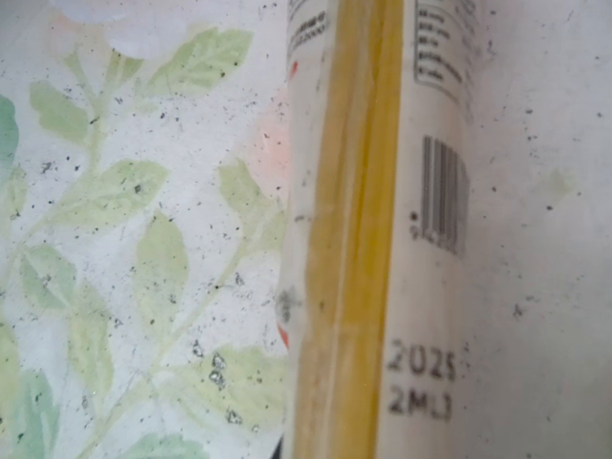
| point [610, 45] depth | 13 cm |
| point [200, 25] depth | 19 cm |
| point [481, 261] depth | 13 cm |
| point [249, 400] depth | 15 cm |
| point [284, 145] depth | 17 cm |
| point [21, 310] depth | 19 cm |
